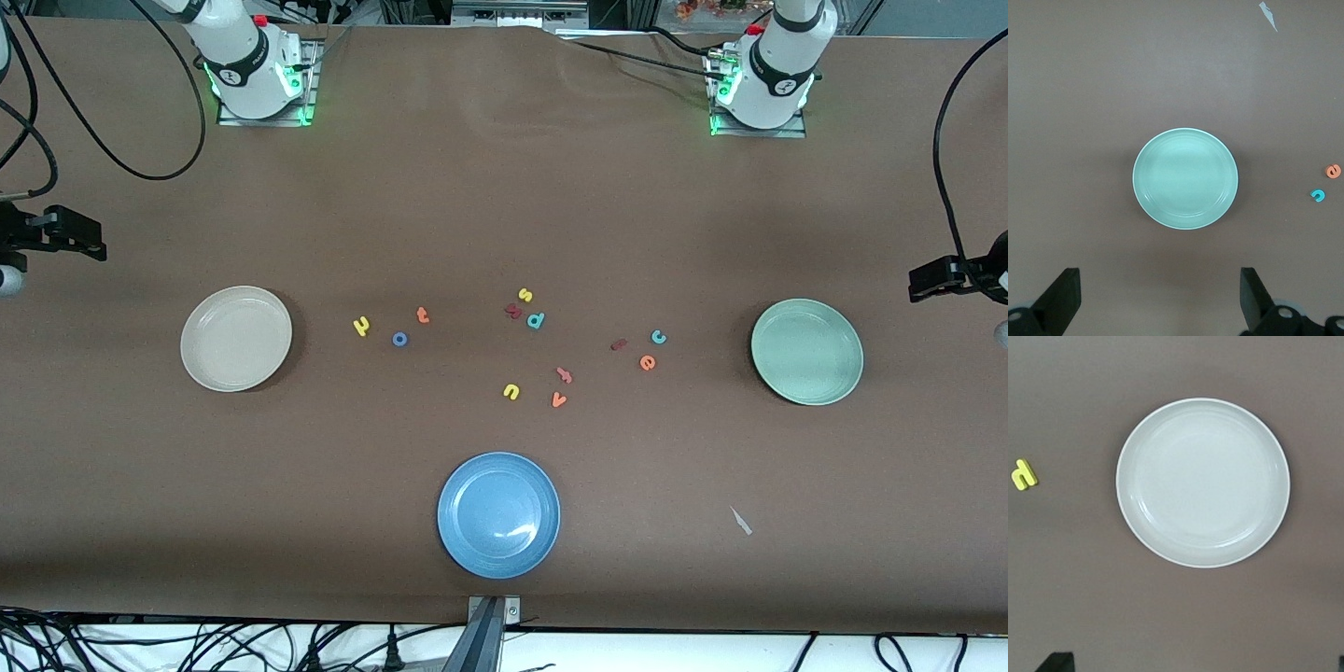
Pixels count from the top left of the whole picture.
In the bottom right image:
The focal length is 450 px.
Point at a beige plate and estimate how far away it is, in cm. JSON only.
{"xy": [1203, 482], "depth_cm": 53.3}
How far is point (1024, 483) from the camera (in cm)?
54.0
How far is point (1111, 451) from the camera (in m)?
0.531
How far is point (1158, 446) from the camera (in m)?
0.520
